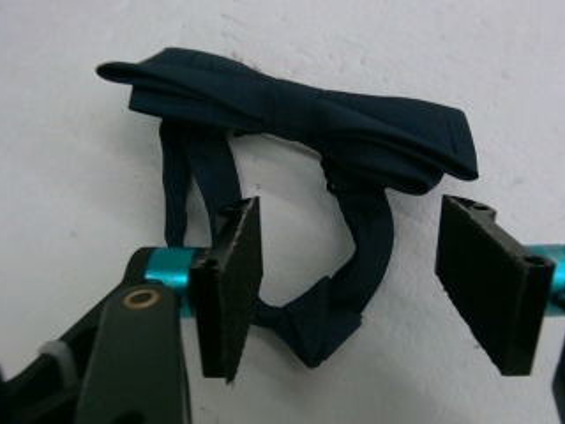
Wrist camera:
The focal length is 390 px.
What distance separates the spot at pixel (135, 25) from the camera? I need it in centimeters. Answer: 17.3 centimeters
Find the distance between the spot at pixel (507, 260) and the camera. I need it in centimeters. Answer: 6.9 centimeters
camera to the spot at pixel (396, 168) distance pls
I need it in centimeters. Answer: 10.8 centimeters
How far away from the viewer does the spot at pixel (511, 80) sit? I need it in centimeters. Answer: 15.9 centimeters
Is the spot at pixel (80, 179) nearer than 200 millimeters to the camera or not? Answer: yep
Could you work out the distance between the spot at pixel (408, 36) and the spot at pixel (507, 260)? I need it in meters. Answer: 0.134 meters
